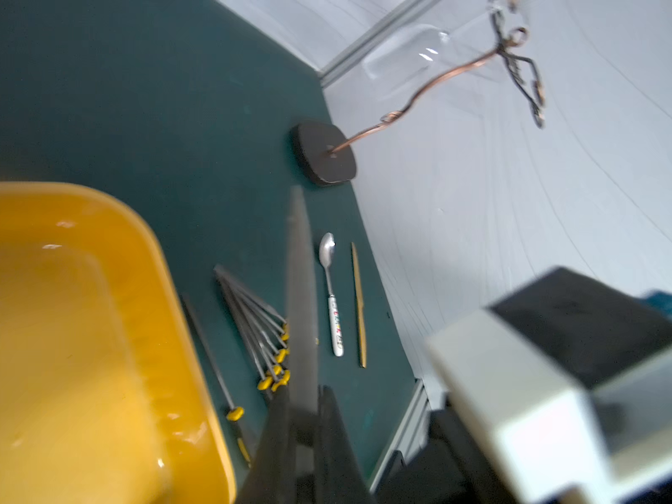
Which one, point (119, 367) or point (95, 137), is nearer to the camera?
point (119, 367)

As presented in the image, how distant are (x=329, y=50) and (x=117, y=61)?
0.476 metres

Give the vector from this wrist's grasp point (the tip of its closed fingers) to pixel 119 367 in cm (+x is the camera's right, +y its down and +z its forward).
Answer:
(-15.0, 3.2, 9.8)

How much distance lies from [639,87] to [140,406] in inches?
29.14

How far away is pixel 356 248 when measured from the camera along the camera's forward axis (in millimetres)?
568

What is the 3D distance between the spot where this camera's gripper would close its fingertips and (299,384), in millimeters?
19

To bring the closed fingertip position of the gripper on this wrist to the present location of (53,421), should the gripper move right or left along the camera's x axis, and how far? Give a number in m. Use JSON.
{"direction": "left", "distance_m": 0.166}

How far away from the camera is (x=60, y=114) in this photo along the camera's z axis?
0.206m

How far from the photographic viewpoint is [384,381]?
51.8cm

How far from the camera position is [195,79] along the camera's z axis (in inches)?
13.20

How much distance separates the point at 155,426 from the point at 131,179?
0.648 feet

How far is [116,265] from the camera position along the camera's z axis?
197 millimetres

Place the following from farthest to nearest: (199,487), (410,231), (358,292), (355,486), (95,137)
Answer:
(410,231)
(358,292)
(95,137)
(199,487)
(355,486)

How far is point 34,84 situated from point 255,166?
229 mm

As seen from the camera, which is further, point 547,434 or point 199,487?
point 199,487

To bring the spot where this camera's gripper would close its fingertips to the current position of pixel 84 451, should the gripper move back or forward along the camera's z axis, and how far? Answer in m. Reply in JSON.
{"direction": "forward", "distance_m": 0.073}

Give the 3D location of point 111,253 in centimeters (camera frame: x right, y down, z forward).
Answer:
(-16.7, 0.1, 19.2)

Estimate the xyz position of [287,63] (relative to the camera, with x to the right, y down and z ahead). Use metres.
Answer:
(-0.099, -0.354, 0.549)

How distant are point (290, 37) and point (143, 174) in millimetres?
450

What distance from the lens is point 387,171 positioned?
0.651 m

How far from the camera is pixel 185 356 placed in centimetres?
17.9

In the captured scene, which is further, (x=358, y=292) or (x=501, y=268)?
(x=501, y=268)

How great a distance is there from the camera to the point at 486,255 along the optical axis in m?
0.584

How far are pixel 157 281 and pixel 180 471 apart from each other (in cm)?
13.5

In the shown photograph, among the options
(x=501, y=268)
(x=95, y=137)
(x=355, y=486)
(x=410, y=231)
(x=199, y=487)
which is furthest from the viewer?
(x=410, y=231)

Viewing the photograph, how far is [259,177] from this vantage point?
15.30 inches

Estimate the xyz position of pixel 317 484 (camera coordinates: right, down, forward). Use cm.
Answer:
(-0.4, 4.5, 6.0)
